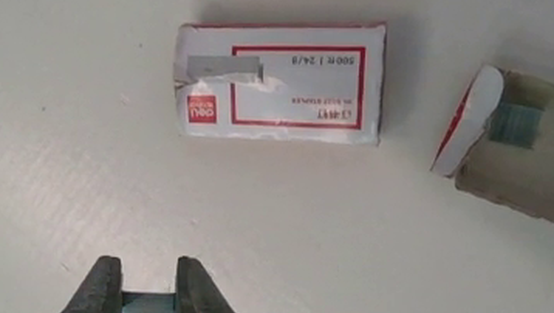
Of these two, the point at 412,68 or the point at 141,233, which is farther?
the point at 141,233

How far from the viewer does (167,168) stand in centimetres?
24.7

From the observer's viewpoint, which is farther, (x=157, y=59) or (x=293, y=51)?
(x=157, y=59)

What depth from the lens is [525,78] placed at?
219 millimetres

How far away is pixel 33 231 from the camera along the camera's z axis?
0.26 meters

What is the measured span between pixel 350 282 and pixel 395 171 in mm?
42

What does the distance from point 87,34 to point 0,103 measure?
4.7cm

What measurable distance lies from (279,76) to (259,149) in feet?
0.10

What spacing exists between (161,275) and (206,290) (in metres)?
0.14

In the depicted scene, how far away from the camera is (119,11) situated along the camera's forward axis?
0.806 feet

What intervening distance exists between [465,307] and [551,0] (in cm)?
10.0

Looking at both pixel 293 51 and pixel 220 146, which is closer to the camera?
pixel 293 51

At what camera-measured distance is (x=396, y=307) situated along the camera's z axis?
237mm

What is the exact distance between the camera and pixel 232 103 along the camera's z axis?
0.23 m

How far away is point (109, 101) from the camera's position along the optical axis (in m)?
0.25

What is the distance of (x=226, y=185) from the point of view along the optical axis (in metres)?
0.24

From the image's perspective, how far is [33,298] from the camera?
26.2 centimetres

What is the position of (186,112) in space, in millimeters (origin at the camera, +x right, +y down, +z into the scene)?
(-32, -15, 229)

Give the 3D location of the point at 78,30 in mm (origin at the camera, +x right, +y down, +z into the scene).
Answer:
(-76, -49, 249)

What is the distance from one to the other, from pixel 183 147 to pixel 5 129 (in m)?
0.08

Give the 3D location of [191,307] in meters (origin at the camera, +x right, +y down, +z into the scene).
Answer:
(-0.014, 0.025, 0.108)
